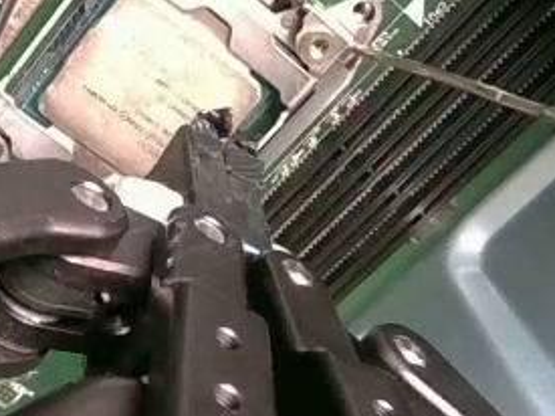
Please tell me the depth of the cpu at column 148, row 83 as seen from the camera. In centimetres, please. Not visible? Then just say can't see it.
Around 18.6 cm
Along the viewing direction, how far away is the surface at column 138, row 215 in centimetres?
Around 12.8 cm
